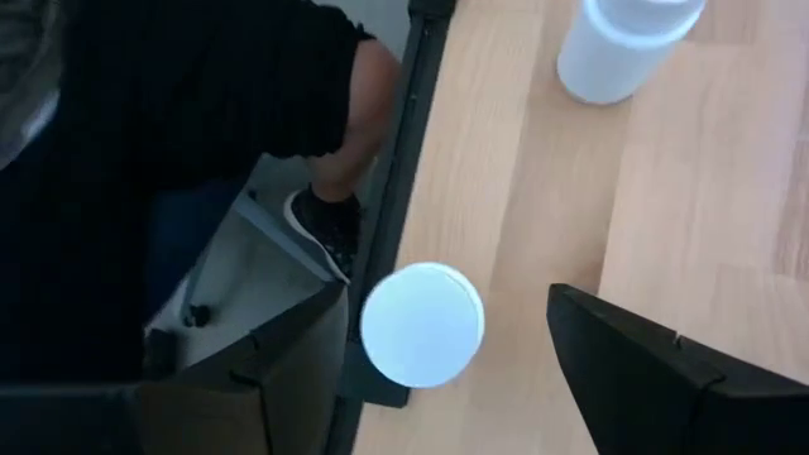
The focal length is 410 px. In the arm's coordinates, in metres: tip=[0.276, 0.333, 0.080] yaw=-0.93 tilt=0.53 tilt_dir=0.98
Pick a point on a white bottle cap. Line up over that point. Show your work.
White bottle cap: pixel (422, 322)
Where the gripper would land: (448, 297)
Error right in the picture ~ -0.008 m
Error up in the picture ~ -0.008 m
Picture right, in the arm's axes = (cos(yaw), sin(yaw)) = (cos(-0.93), sin(-0.93)) = (0.598, -0.802)
Picture up, in the arm's axes = (-sin(yaw), cos(yaw)) = (0.802, 0.598)
Move = error right * picture right + error up * picture up = -0.008 * (0.598, -0.802) + (-0.008) * (0.802, 0.598) = (-0.011, 0.002) m
Target = tip + move = (0.276, 0.333) + (-0.011, 0.002) = (0.265, 0.335) m
Distance to move = sqrt((-0.011)**2 + 0.002**2) = 0.011 m
Lined up already (within 0.02 m)? 0.011 < 0.02, so yes
